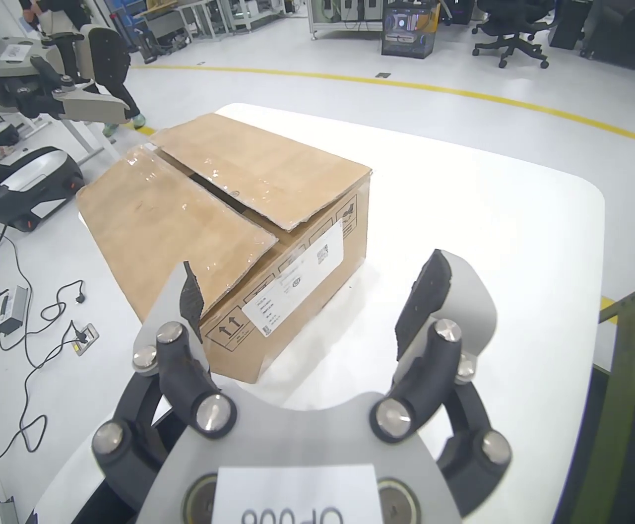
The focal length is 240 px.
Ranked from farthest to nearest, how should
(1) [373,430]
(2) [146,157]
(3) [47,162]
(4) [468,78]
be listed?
1. (4) [468,78]
2. (3) [47,162]
3. (2) [146,157]
4. (1) [373,430]

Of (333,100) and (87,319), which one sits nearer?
(87,319)

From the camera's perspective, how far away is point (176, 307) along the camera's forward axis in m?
0.09

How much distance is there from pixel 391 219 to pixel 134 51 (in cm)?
652.1

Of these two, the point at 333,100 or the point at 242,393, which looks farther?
the point at 333,100

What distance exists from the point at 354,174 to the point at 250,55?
3.90 m

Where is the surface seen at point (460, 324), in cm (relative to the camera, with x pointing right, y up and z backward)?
(5.3, -2.3, -7.9)

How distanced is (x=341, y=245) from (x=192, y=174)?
195 millimetres

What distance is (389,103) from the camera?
5.921ft

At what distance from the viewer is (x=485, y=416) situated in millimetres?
68

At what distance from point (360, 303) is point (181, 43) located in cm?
583.5

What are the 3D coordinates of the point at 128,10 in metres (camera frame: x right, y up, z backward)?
(-3.067, 4.389, -3.694)

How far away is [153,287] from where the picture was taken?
7.65 inches

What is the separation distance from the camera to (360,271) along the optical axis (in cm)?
35.9

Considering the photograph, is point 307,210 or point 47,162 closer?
point 307,210

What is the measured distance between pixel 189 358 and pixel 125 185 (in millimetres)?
306

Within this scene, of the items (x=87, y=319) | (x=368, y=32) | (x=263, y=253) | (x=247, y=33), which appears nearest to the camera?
(x=263, y=253)

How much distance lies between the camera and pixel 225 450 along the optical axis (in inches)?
2.07

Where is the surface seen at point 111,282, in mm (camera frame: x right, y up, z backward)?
(-1003, -124, -1217)

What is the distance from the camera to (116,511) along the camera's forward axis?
0.47 metres

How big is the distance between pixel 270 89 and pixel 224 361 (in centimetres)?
275.9

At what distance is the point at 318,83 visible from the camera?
2.20m

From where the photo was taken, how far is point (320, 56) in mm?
2603
